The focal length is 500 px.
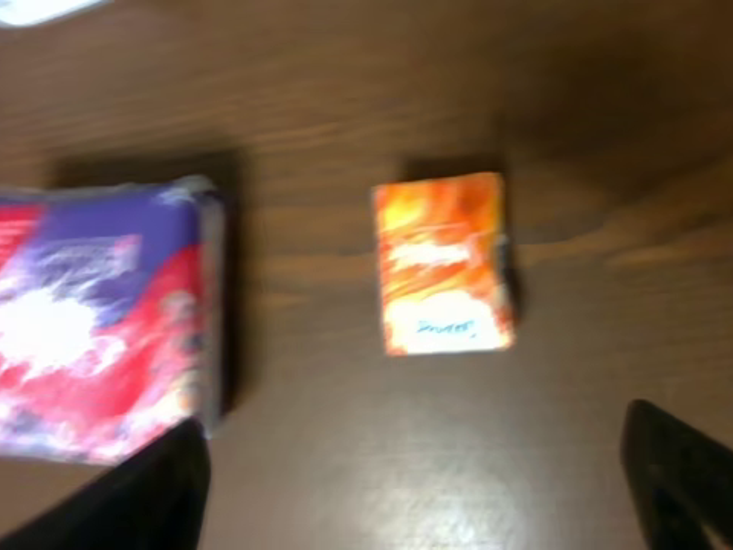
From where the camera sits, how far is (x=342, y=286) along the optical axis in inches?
9.64

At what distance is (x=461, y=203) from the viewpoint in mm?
197

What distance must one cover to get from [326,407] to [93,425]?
101 mm

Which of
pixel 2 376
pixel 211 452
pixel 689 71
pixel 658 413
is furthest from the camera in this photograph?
pixel 211 452

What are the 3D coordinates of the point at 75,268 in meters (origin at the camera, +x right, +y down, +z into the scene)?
(-0.122, -0.003, 0.218)

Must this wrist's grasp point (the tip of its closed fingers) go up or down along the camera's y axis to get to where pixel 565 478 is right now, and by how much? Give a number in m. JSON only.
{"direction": "down", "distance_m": 0.055}

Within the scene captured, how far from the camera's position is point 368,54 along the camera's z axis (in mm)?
241

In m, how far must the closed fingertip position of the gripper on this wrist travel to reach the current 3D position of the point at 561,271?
0.147

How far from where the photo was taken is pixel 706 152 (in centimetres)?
19.5

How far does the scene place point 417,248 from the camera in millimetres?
199

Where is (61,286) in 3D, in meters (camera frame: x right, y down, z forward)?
(-0.128, 0.005, 0.218)

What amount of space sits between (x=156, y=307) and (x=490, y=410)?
15.3 centimetres

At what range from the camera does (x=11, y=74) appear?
12.26 inches

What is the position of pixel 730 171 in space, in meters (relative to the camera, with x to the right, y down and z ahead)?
(0.151, -0.043, 0.192)

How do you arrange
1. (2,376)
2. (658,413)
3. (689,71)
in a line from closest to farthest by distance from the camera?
(658,413) < (689,71) < (2,376)

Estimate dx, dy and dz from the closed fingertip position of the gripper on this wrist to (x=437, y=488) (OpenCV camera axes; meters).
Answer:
(0.027, 0.065, 0.135)

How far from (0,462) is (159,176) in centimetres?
20.1

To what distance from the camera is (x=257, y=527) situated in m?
0.259

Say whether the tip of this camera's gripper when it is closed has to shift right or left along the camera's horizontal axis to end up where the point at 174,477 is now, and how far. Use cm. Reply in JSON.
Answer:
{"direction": "left", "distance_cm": 3.9}

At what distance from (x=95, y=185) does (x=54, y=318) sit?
102 mm

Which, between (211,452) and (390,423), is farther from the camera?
(211,452)

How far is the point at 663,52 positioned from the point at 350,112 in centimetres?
14.2

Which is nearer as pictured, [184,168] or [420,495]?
[420,495]

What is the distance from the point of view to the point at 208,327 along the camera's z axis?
234mm

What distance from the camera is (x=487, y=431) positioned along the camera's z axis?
223mm

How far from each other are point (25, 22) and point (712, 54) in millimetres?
361

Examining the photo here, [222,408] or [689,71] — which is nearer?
[689,71]
